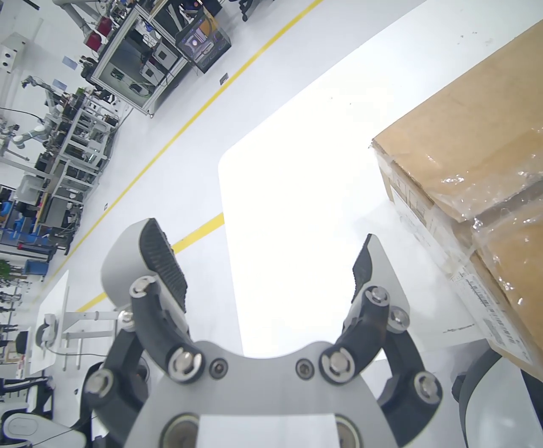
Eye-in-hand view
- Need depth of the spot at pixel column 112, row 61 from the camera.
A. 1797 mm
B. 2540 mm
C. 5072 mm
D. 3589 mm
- B. 2540 mm
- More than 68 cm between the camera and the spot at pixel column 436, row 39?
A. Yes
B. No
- B. No
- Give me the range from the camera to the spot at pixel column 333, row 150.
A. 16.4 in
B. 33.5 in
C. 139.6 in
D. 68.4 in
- A. 16.4 in
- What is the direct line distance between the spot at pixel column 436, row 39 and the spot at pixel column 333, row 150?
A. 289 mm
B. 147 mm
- A. 289 mm
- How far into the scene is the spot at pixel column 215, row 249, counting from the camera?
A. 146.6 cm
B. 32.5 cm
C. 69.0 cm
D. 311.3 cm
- A. 146.6 cm
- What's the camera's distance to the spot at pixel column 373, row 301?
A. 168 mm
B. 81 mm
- B. 81 mm
